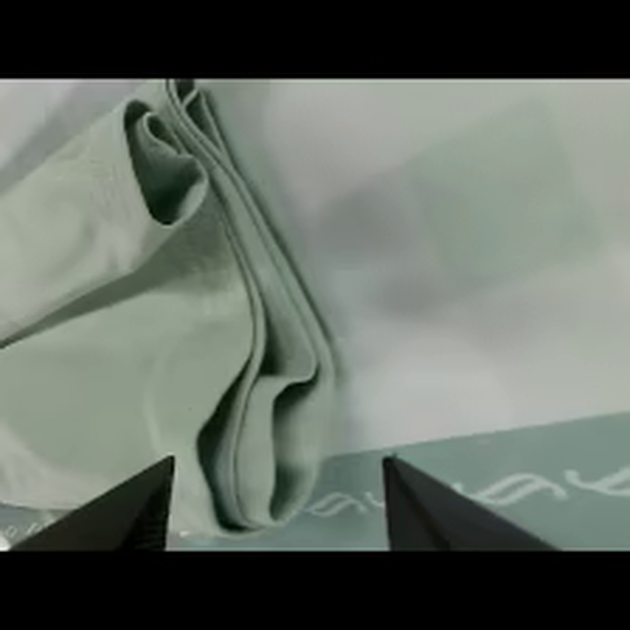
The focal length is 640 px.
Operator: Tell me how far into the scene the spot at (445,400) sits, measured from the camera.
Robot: Somewhere near 0.196m.
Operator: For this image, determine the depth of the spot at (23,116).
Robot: Close to 0.260m.
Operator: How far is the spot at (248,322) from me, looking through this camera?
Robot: Roughly 0.223m.
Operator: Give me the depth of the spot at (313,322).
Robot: Roughly 0.213m.
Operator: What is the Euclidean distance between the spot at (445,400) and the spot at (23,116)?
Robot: It's about 0.198m.
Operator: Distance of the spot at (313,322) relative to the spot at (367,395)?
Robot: Somewhere around 0.030m.
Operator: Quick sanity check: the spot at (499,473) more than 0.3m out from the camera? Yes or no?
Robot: no
